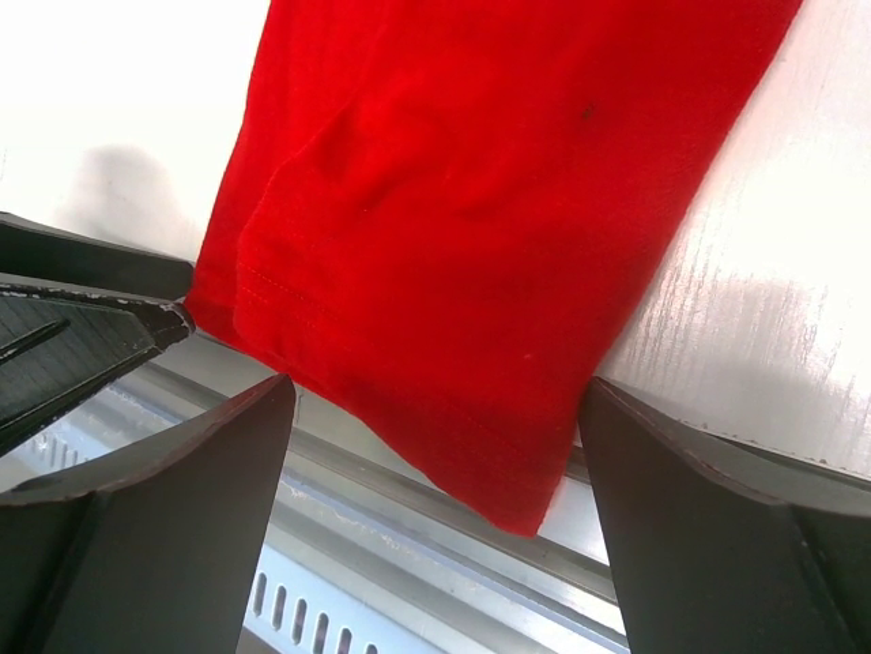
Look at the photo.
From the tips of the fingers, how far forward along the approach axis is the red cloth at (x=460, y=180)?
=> 2.3 in
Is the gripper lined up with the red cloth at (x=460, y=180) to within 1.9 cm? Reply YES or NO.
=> NO
